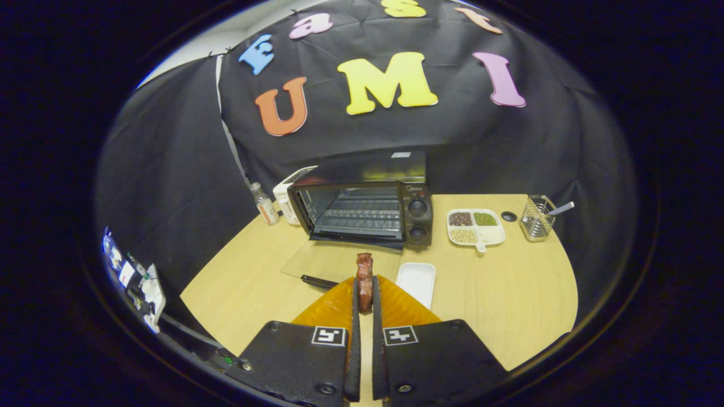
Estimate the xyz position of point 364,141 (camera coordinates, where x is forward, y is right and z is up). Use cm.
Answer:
(68.4, -1.0, 29.6)

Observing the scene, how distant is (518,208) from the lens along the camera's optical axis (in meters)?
0.455

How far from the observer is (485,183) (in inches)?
25.22

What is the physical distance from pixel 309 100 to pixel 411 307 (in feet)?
2.784

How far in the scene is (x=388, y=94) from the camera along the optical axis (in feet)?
1.836

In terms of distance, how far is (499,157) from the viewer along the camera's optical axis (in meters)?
0.562

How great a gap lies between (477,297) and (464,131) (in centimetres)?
61.7

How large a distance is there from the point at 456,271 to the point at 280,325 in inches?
14.55

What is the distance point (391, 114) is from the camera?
602 mm

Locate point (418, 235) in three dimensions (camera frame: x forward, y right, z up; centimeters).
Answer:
(37.5, 11.0, -7.2)

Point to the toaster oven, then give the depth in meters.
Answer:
[362, 209], 0.545 meters

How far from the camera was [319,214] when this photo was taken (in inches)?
20.58

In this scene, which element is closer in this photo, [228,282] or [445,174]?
[228,282]

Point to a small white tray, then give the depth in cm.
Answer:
(416, 282), 32.1 cm

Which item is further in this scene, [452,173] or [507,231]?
[452,173]

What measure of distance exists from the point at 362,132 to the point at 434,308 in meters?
0.693

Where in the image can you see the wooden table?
[509,294]

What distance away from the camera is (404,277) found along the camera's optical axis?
0.327m

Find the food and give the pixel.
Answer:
(365, 281)

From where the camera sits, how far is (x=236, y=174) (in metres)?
0.861
